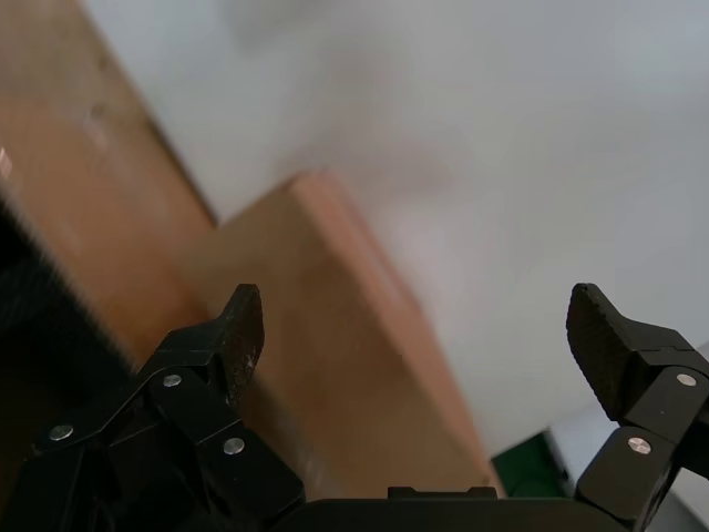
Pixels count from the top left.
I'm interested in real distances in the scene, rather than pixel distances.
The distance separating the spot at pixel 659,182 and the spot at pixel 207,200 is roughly forty centimetres.
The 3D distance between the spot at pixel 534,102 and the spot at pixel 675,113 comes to thirteen centimetres.
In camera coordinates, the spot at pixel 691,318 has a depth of forty-six centimetres.
